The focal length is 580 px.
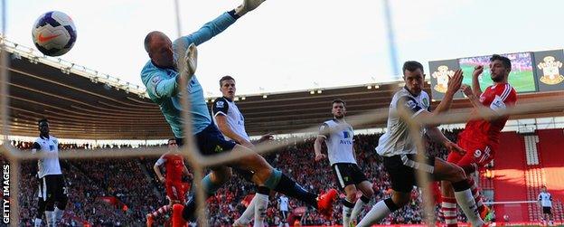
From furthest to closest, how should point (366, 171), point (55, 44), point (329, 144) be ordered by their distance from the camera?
point (366, 171) > point (329, 144) > point (55, 44)

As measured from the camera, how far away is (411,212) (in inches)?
689

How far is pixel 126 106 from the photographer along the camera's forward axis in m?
19.4

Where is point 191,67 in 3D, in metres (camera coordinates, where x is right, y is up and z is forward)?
(-0.44, 0.22, 2.80)

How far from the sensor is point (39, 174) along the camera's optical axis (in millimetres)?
7266

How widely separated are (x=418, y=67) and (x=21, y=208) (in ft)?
51.0

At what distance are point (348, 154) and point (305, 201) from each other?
2407mm

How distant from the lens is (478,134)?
451 cm

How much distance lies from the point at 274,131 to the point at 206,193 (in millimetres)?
17537

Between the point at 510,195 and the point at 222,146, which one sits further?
the point at 510,195

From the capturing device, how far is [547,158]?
2070cm

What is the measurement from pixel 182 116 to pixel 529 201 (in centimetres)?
1747

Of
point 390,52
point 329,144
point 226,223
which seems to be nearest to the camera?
point 390,52

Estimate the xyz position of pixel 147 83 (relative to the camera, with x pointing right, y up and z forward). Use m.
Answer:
(-0.81, 0.18, 3.48)

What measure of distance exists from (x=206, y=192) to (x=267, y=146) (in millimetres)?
553

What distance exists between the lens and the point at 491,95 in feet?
14.5

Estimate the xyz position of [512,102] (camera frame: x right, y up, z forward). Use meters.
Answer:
(1.75, 0.08, 4.40)

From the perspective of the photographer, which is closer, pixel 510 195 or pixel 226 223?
pixel 226 223

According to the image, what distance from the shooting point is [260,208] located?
17.6 feet

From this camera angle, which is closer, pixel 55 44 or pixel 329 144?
pixel 55 44

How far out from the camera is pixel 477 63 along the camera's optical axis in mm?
18328

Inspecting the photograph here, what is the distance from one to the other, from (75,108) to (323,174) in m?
8.73

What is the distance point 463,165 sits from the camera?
173 inches
